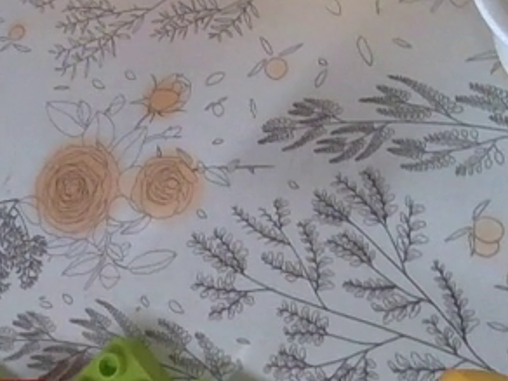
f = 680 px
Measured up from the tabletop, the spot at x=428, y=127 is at 0.0 cm.
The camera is 24.7 cm above the tabletop.
